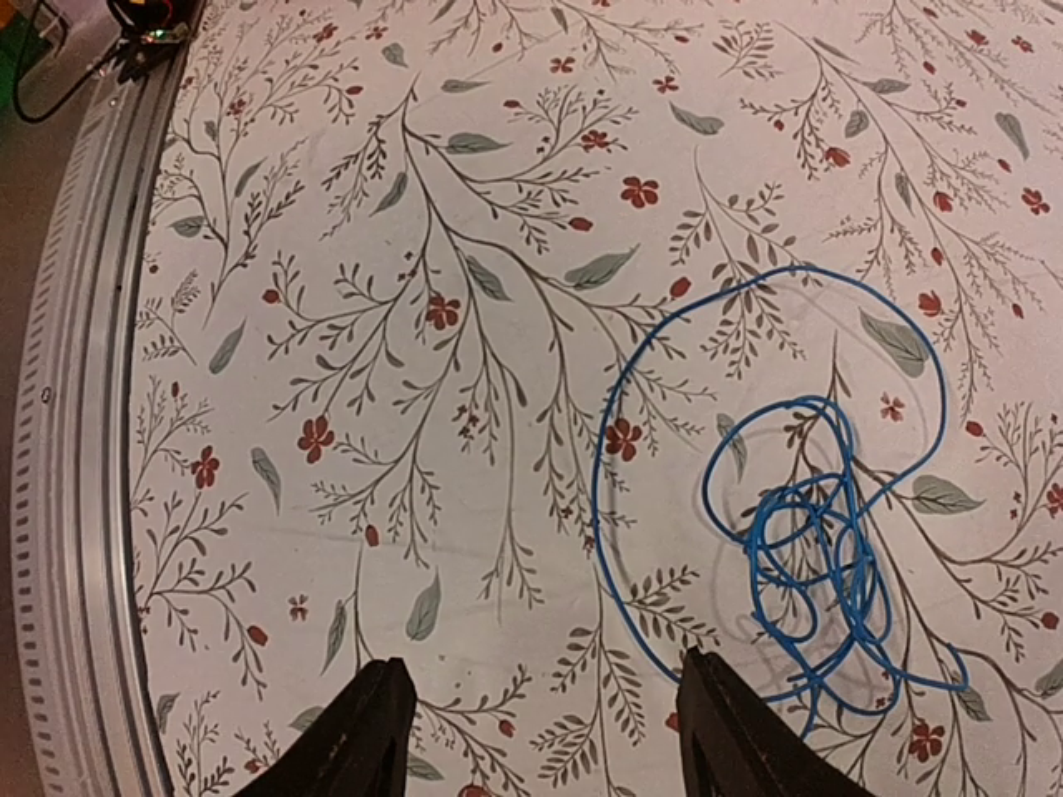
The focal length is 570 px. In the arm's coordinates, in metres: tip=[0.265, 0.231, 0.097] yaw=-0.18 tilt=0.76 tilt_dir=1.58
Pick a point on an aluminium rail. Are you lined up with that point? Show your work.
Aluminium rail: at (75, 498)
Spot straight below the gripper: (588, 627)
Offset right in the picture ≈ -0.278 m
Offset up in the picture ≈ 0.043 m
Picture right, in the arm's axes = (cos(yaw), sin(yaw)) = (cos(-0.18), sin(-0.18)) = (0.984, -0.179)
Picture up, in the arm's axes = (-sin(yaw), cos(yaw)) = (0.179, 0.984)
Move = offset right · picture right + offset up · picture up = -0.278 · (0.984, -0.179) + 0.043 · (0.179, 0.984) = (-0.266, 0.092) m
Target = tip + move = (0.265, 0.231) + (-0.266, 0.092) = (-0.001, 0.323) m
Distance to move = √((-0.266)² + 0.092²) = 0.281 m
Lined up (within 0.02 m)? 0.281 ≥ 0.02, so no
